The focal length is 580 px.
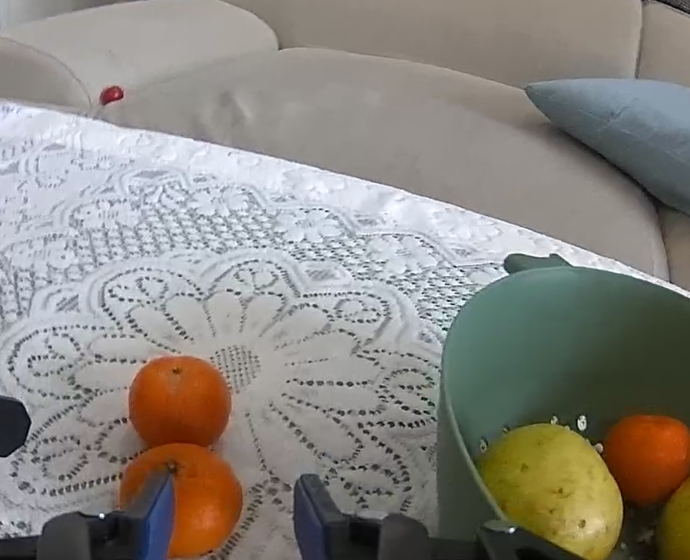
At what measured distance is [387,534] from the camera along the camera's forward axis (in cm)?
8.8

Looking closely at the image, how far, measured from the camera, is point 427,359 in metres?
0.319

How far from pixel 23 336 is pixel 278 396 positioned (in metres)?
0.145

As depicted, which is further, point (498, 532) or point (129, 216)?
point (129, 216)

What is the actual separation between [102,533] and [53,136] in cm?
58.1

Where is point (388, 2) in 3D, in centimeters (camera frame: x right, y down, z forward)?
(11.0, -58.1, 114.0)

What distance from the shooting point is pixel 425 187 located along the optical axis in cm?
55.1

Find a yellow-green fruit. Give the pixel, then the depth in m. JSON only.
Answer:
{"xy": [551, 495], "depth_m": 0.172}

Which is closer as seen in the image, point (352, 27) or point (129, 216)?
point (129, 216)

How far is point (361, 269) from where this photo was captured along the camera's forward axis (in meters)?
0.390

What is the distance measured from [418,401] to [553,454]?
0.110 metres

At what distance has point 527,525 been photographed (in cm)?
17.1

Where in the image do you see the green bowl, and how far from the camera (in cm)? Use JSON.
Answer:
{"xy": [472, 354], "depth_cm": 22.1}

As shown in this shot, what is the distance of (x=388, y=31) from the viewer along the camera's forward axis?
3.772ft

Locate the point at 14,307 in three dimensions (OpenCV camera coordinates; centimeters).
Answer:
(-19.2, 1.3, 30.6)

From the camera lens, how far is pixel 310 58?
3.125 ft

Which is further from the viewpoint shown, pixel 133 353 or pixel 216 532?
pixel 133 353

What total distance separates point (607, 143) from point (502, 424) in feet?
1.729

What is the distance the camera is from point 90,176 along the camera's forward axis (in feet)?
1.576
